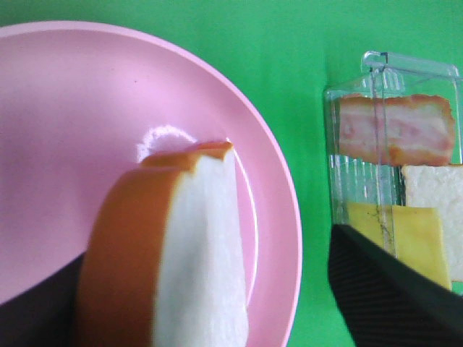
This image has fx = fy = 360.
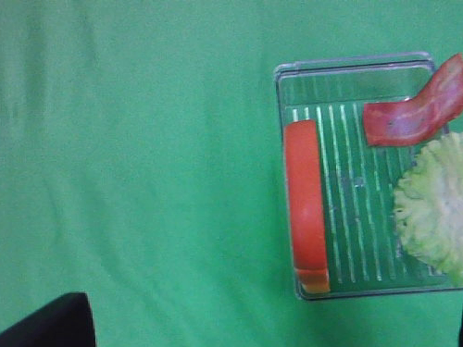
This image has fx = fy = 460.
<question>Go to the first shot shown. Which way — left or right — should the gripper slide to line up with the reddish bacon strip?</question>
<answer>Right</answer>
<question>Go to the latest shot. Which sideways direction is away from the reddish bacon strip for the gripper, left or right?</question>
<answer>Left</answer>
